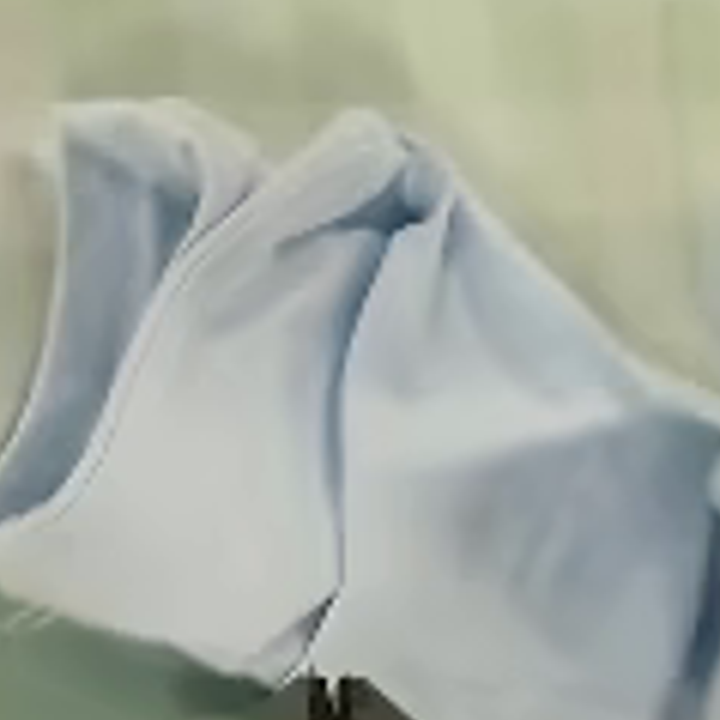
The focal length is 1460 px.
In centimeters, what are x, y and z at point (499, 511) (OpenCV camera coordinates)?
(4.4, 4.8, 45.9)

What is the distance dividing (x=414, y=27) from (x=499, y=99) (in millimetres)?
38

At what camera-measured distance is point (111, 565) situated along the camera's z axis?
1.268 ft

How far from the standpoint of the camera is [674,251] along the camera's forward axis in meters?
0.53

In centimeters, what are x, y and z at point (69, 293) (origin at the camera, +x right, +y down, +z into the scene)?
(-7.7, -1.8, 38.9)

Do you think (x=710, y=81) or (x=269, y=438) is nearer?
(x=269, y=438)

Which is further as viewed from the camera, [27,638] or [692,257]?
[692,257]

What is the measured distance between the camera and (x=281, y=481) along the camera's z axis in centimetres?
41.9

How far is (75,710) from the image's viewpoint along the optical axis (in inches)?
14.76

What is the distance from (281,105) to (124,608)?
0.15 meters

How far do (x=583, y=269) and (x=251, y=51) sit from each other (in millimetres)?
139

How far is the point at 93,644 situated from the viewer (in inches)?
14.98

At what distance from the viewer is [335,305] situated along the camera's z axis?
1.433 feet

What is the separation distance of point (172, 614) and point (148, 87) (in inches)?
5.72

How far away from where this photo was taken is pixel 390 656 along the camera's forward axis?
1.420 feet

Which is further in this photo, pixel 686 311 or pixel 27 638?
pixel 686 311

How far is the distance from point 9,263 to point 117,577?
0.09 meters

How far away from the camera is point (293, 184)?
433mm

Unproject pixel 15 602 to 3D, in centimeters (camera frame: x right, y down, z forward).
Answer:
(-8.9, 6.2, 37.0)

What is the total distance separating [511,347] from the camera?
0.47 metres

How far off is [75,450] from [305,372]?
0.08 m
